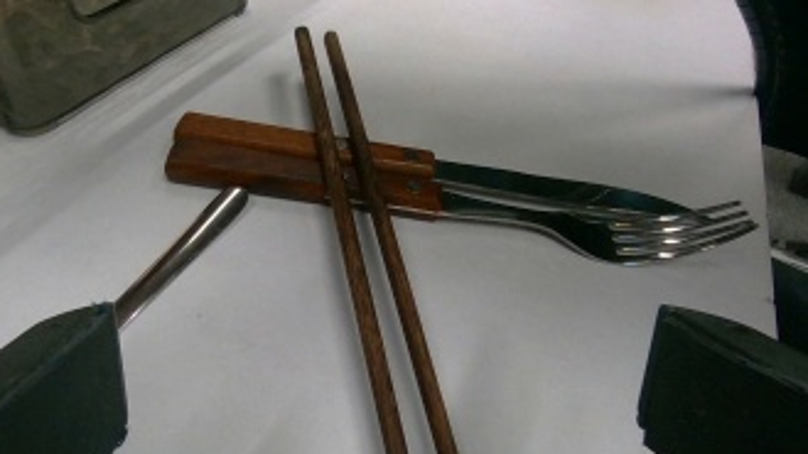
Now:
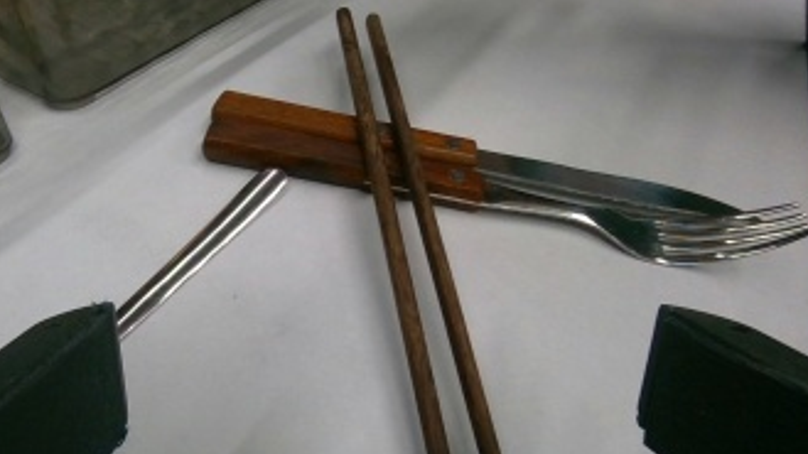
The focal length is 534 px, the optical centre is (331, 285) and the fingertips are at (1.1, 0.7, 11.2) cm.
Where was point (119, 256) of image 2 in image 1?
[84, 280]
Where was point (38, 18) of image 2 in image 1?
out of view
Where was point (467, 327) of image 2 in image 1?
[426, 335]
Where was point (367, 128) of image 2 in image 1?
[326, 144]
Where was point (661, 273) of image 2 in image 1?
[617, 273]
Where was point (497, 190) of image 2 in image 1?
[454, 199]
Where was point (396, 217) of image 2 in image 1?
[355, 229]
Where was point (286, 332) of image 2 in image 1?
[250, 348]
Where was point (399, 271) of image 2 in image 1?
[357, 283]
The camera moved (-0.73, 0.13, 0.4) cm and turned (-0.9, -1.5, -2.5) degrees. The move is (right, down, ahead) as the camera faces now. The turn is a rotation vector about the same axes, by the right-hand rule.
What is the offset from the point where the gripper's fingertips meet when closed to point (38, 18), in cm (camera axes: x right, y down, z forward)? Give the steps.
Match in image 1: out of view, so can't triangulate
Depth ≈ 17.2 cm
Right of the camera ≈ -9.6 cm
Down from the camera ≈ -8.7 cm
Offset = (right, down, depth) - fingertips = (-9.6, -8.7, 17.2) - (1.1, 0.7, 11.2) = (-10.7, -9.4, 6.0) cm
If I closed now, would that point be between the fingertips? no
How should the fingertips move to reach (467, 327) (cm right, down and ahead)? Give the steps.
Match in image 1: (426, 335)
Lens distortion: small
Corrected for the turn = (426, 335) rotated by (0.9, 1.5, 2.5) degrees = (438, 331)
Parallax in x = 438 - 467 = -29 px
Pixels from centre = 438 - 331 = 107 px
Depth = (focal length · move right - pixels from centre · move ahead) / parallax = (534 · (-0.73) - 107 · 0.4) / (-29) = (-389.82 - 42.8) / (-29) = -432.62 / (-29) = 14.9 cm
Right of the camera = (x - centre x) · depth / focal length = (467 - 331) · 14.9 / 534 = 3.8 cm
Down from the camera = (y - centre y) · depth / focal length = (327 - 285) · 14.9 / 534 = 1.2 cm
Offset = (right, down, depth) - fingertips = (3.8, 1.2, 14.9) - (1.1, 0.7, 11.2) = (2.7, 0.5, 3.7) cm
If I closed now, would that point be between the fingertips? no
